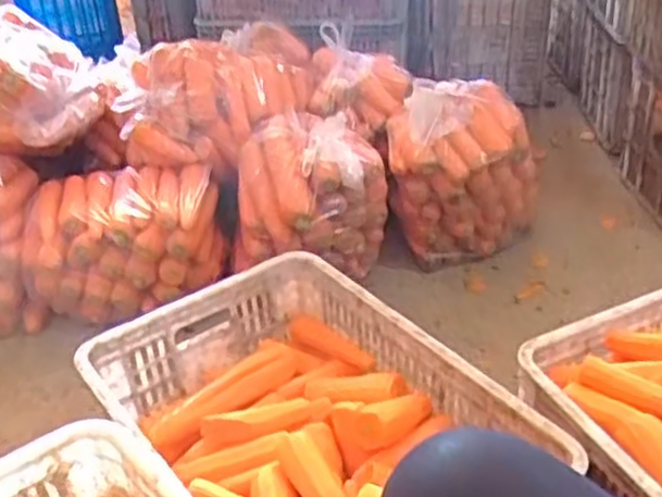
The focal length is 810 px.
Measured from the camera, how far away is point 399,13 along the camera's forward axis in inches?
87.76

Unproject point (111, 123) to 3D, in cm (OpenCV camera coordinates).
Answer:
(-42.9, -24.4, 160.0)

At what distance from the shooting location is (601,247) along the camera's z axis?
1565 mm

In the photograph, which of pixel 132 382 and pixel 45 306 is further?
pixel 45 306

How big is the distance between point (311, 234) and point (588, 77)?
4.171ft

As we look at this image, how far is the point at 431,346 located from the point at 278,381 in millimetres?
235

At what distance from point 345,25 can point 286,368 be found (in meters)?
1.34

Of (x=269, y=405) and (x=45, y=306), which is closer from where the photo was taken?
(x=269, y=405)

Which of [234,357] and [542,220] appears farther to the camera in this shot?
[542,220]

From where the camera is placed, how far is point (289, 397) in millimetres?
1028

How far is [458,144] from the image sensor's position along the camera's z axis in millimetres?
1426

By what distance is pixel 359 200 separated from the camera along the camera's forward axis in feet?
4.57

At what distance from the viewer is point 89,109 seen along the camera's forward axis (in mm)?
1567

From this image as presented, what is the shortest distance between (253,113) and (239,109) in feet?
0.11

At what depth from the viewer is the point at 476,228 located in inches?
59.64

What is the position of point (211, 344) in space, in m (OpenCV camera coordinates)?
(-0.164, 0.132, 1.114)

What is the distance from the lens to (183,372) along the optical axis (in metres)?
1.11

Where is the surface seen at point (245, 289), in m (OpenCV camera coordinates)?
(-0.119, 0.058, 1.125)

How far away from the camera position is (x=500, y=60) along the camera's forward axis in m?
2.37

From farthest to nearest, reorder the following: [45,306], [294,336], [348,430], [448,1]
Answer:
[448,1] → [45,306] → [294,336] → [348,430]

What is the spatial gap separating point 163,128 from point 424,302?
581mm

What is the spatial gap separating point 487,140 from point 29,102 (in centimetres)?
82.8

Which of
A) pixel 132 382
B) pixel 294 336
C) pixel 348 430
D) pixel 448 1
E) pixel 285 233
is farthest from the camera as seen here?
pixel 448 1
